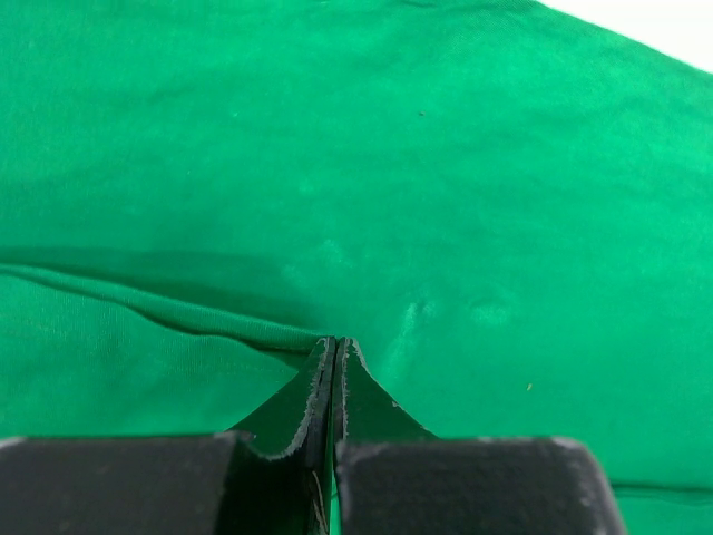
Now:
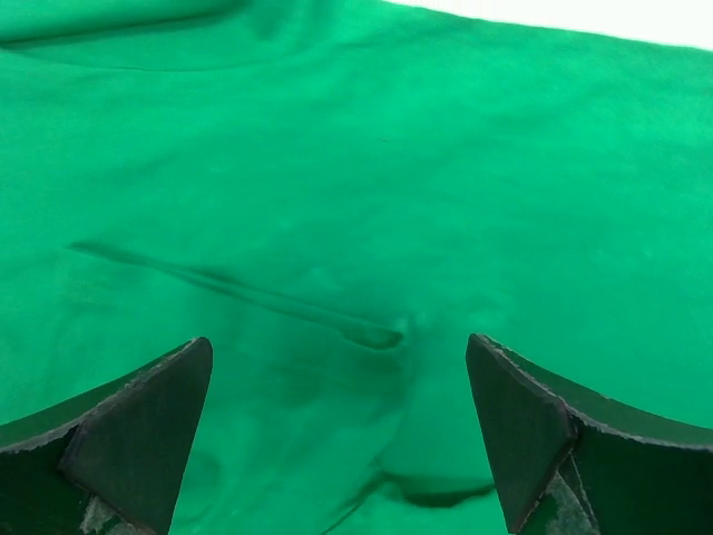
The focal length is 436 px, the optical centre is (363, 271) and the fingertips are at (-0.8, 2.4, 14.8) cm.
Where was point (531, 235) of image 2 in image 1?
[546, 237]
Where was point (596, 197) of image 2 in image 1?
[610, 209]
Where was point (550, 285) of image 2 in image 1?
[554, 288]
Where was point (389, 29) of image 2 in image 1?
out of view
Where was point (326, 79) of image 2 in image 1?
[373, 33]
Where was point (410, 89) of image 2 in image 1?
[457, 64]
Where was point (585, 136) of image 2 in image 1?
[611, 147]
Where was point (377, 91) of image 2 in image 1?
[423, 59]
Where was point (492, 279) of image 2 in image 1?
[503, 275]
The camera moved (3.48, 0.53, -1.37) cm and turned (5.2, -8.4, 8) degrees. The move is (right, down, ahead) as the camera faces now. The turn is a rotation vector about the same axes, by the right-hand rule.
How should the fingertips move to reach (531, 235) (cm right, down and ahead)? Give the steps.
Match in image 1: (546, 237)
Lens distortion: small
With the camera's turn undone = (546, 237) rotated by (-5.2, 8.4, -8) degrees = (621, 244)
Parallax in x = 621 − 531 = 90 px
Pixels from centre = 621 − 363 = 258 px
Depth = (focal length × move right − pixels from centre × move ahead) ÷ parallax = (436 × 3.48 − 258 × (-1.37)) ÷ 90 = (1517.28 − (-353.46)) ÷ 90 = 1870.74 ÷ 90 = 20.8 cm
Right of the camera = (x − centre x) × depth ÷ focal length = (531 − 363) × 20.8 ÷ 436 = 8.0 cm
Down from the camera = (y − centre y) × depth ÷ focal length = (235 − 271) × 20.8 ÷ 436 = -1.7 cm
Offset = (right, down, depth) − fingertips = (8.0, -1.7, 20.8) − (-0.8, 2.4, 14.8) = (8.8, -4.1, 6.0) cm
Between the fingers? no
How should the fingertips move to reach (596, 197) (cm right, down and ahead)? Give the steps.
Match in image 1: (610, 209)
Lens distortion: small
With the camera's turn undone = (610, 209) rotated by (-5.2, 8.4, -8) degrees = (689, 203)
Parallax in x = 689 − 596 = 93 px
Pixels from centre = 689 − 363 = 326 px
Depth = (focal length × move right − pixels from centre × move ahead) ÷ parallax = (436 × 3.48 − 326 × (-1.37)) ÷ 93 = (1517.28 − (-446.62)) ÷ 93 = 1963.9 ÷ 93 = 21.1 cm
Right of the camera ≈ 11.4 cm
Down from the camera ≈ -3.6 cm
Offset = (right, down, depth) − fingertips = (11.4, -3.6, 21.1) − (-0.8, 2.4, 14.8) = (12.2, -6.0, 6.3) cm
Between the fingers? no
